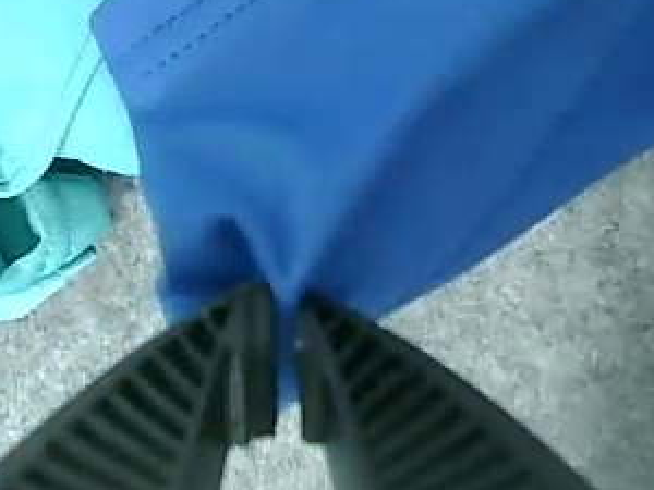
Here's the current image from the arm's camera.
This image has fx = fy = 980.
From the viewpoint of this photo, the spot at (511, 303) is 0.231 meters away.
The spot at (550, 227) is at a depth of 0.226 meters.
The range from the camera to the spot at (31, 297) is 0.233 meters.
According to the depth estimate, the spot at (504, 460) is 0.098 meters from the camera.
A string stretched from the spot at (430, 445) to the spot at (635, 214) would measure 0.136 meters.
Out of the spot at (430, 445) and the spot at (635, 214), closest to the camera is the spot at (430, 445).
